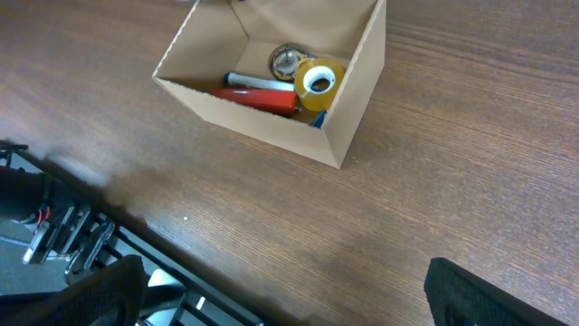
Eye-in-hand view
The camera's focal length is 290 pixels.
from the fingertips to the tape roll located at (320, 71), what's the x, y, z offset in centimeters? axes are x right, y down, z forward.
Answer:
(3.7, -13.4, 22.5)
